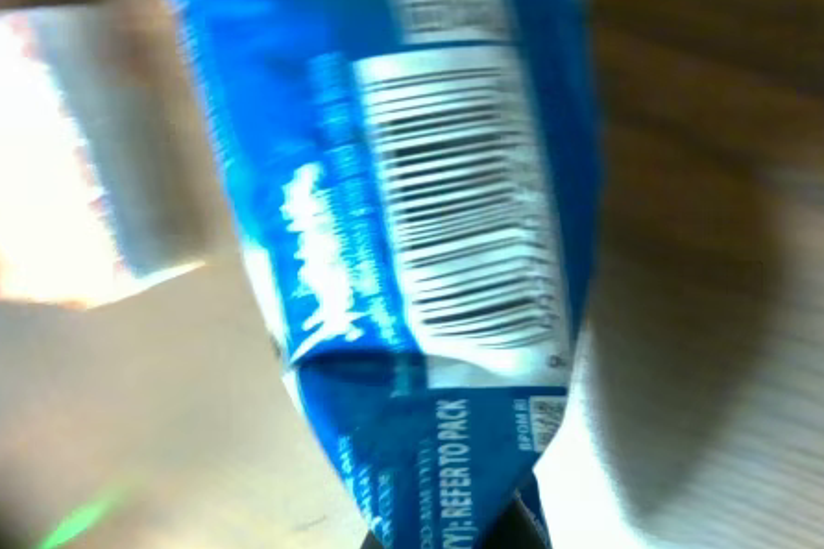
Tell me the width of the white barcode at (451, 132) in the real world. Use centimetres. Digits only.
1.7
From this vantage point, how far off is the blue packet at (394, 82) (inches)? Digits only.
2.3
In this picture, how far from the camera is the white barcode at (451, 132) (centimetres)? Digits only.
6.1
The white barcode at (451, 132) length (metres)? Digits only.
0.034
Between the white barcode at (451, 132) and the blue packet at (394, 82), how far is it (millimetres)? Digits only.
7
